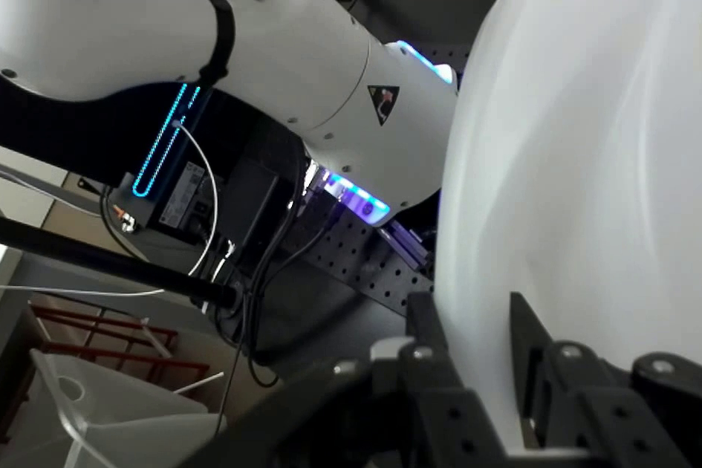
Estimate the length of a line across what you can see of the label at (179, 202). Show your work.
Actual size ≈ 10.1 cm
Endpoints: (168, 226), (197, 166)
Size in the image = √((197 − 168)² + (226 − 166)²) = 67 px
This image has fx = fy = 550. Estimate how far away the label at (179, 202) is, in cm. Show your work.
Depth = focal length × actual size ÷ size in the image = 550 × 10.1 ÷ 67 = 82.9 cm
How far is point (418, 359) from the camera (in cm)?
12.5
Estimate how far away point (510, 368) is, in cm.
15.3
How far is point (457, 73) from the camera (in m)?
0.576
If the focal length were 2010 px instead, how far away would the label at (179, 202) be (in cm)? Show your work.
Depth = focal length × actual size ÷ size in the image = 2010 × 10.1 ÷ 67 = 303.0 cm
